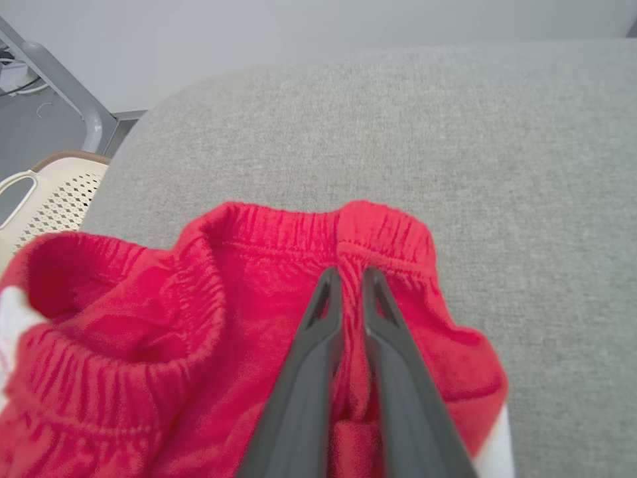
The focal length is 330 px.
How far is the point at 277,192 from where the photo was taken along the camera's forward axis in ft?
0.599

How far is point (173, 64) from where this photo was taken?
0.566m

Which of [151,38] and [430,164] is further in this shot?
[151,38]

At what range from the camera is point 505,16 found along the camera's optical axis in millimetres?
430

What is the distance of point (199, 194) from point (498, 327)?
16.8cm

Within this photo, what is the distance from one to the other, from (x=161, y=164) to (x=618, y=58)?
0.311 metres

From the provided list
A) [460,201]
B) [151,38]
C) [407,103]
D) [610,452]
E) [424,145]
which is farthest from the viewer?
[151,38]

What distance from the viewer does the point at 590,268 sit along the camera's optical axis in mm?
128

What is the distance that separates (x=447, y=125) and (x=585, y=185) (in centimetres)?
8.1

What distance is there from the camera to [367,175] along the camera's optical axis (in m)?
0.176

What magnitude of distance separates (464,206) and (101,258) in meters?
0.176

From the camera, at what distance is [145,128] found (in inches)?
9.73

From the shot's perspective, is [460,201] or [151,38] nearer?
[460,201]

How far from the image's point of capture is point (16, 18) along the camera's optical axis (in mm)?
507

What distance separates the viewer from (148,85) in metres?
0.612

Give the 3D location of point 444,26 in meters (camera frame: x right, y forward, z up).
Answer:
(0.182, 0.457, 0.308)

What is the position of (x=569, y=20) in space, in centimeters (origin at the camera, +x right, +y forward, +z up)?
(35.4, 41.9, 31.3)

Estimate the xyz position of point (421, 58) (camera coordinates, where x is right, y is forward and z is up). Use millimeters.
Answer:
(73, 228, 129)

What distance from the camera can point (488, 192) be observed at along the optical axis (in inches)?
6.17

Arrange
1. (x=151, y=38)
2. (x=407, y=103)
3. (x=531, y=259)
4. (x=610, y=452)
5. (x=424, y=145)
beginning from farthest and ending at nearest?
1. (x=151, y=38)
2. (x=407, y=103)
3. (x=424, y=145)
4. (x=531, y=259)
5. (x=610, y=452)

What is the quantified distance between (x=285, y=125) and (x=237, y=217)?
0.082 meters

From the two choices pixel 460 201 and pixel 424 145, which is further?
pixel 424 145

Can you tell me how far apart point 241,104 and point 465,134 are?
150 mm
